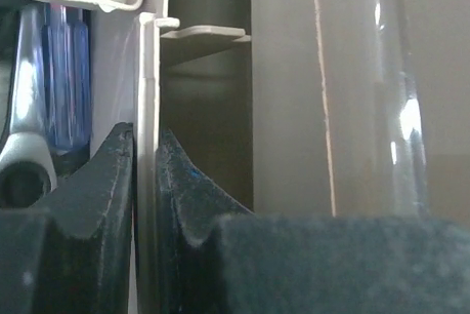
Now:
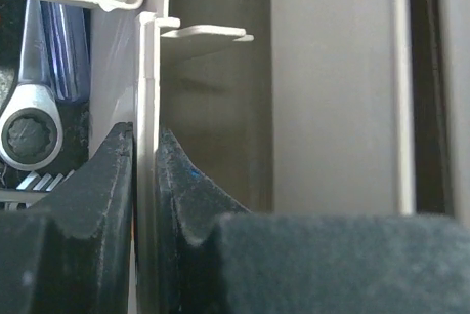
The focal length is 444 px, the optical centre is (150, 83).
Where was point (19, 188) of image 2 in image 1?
out of view
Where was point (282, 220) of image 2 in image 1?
on the gripper
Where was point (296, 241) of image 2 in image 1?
on the gripper
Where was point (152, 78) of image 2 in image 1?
moved
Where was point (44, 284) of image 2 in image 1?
on the gripper
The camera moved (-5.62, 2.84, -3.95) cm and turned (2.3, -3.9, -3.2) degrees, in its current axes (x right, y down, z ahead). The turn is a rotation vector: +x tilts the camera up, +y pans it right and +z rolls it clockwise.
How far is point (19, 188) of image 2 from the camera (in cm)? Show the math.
Match in image 1: out of view, so can't triangulate
Depth ≈ 20.6 cm
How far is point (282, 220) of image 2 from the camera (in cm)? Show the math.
Match in image 1: it moves with the camera, so can't triangulate
Depth ≈ 3.2 cm
